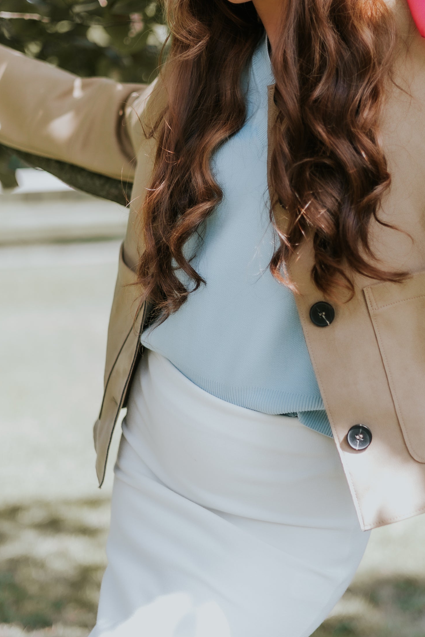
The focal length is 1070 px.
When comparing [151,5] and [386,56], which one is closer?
[386,56]

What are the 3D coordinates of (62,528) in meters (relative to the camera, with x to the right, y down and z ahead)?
(-0.74, 1.04, 5.52)

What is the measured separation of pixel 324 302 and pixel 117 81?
1110 mm

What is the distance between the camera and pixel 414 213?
5.35 ft

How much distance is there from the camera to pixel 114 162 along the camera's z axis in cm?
216

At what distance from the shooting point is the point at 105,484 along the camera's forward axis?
5953 millimetres

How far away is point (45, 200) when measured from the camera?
103 feet

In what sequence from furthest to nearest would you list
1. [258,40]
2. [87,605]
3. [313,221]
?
[87,605] > [258,40] > [313,221]

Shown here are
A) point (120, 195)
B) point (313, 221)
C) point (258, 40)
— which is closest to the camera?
point (313, 221)

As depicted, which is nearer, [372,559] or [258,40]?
[258,40]

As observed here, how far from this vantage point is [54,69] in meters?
2.25

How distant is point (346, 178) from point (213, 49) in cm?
43

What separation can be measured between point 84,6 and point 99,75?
209 mm

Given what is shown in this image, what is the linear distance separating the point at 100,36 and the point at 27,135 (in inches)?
26.3

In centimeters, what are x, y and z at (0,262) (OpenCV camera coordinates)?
(-351, -95, 1809)

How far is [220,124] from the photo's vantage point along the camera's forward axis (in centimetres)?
179

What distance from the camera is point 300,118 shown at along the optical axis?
5.44ft

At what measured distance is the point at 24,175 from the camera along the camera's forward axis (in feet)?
12.0

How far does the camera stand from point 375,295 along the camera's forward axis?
5.30 ft

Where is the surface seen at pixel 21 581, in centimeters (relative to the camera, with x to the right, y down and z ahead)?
(-80, 111, 475)

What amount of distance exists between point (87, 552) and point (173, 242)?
367 centimetres

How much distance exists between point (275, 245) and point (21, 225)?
81.4 feet

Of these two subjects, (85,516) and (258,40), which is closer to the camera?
(258,40)
